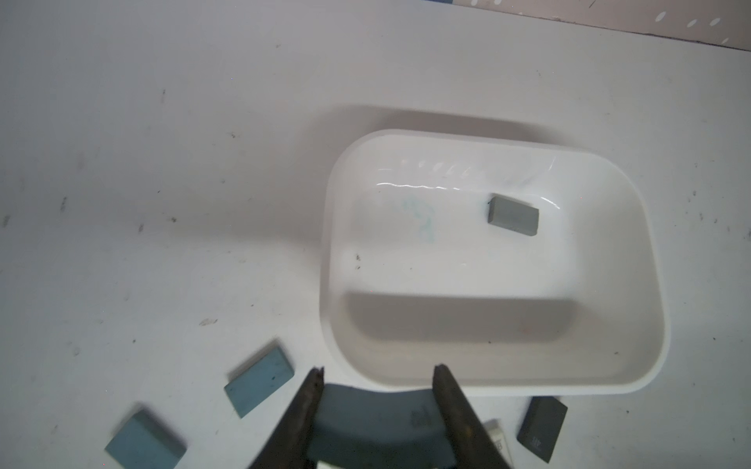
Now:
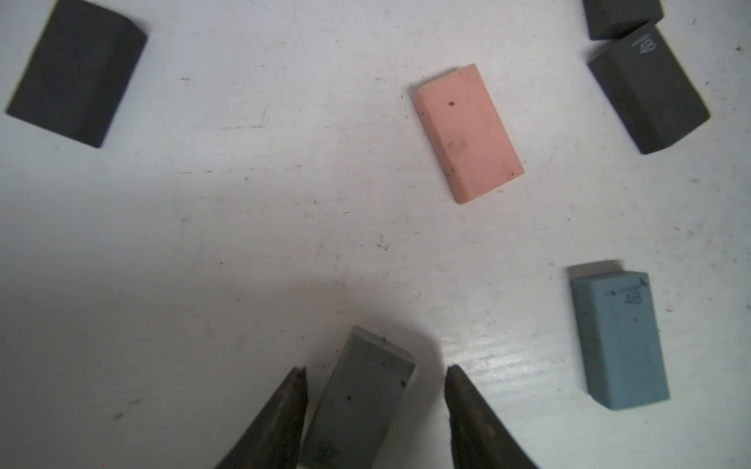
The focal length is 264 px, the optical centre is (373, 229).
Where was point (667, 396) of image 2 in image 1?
out of view
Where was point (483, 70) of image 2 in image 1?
out of view
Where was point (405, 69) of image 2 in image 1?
out of view
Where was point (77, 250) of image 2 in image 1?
out of view
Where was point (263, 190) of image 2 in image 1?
out of view
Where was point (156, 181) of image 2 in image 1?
out of view
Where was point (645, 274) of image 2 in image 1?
out of view
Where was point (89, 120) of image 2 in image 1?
out of view
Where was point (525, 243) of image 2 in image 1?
out of view
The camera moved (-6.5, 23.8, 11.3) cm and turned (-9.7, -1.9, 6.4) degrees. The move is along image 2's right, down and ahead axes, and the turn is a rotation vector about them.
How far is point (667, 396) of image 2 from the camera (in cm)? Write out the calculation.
Match in image 1: out of view, so can't triangulate
Depth ≈ 9.6 cm
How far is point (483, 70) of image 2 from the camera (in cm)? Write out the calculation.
Match in image 1: out of view, so can't triangulate
Depth ≈ 10.7 cm
